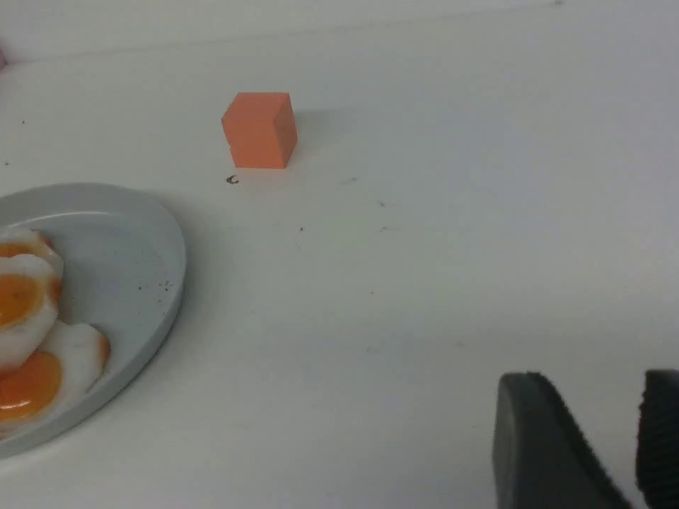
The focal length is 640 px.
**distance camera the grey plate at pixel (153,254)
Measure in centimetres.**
Roughly 35.9 cm.

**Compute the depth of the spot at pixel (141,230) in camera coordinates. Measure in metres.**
The camera is 0.372 m from the spot at pixel (141,230).

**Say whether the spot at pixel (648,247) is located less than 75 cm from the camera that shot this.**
yes

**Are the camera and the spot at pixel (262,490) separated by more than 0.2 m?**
yes

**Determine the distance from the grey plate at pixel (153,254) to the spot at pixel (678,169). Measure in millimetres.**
Roughly 294 mm.

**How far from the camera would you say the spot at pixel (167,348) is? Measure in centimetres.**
31.2 cm or so.

